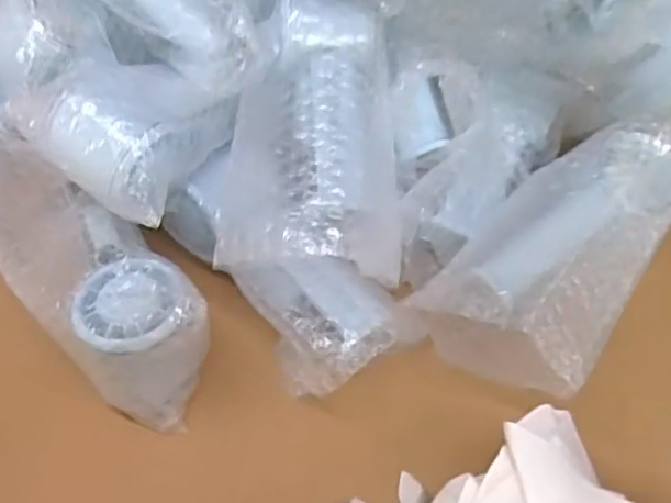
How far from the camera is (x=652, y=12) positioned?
20.37 inches

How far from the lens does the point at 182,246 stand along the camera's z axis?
16.70 inches

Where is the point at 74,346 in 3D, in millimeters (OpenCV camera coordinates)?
(-127, 46, 332)

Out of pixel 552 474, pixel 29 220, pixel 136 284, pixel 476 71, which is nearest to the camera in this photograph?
pixel 552 474

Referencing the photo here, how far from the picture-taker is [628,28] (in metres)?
0.521

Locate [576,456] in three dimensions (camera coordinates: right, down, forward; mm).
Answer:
(105, 90, 316)

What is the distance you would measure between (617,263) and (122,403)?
0.870 ft

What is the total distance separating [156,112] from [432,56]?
183 millimetres

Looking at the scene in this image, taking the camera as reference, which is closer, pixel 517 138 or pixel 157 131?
pixel 157 131

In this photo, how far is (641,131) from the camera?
0.426 m

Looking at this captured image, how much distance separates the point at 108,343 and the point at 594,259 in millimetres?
246

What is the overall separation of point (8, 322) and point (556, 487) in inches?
12.27

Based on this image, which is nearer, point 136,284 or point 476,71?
point 136,284

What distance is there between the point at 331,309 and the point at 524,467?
0.403 ft

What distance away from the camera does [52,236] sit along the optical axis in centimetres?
36.9

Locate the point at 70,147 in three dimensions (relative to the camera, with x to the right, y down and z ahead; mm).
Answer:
(-137, -54, 351)

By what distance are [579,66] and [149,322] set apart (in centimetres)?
35.8

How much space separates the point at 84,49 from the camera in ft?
1.298

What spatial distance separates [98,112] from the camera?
1.132 ft

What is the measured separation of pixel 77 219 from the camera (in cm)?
38.1

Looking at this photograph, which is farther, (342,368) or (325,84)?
(325,84)

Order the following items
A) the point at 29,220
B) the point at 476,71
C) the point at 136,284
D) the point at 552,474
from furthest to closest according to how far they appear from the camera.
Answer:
1. the point at 476,71
2. the point at 29,220
3. the point at 136,284
4. the point at 552,474

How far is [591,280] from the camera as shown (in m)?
0.361
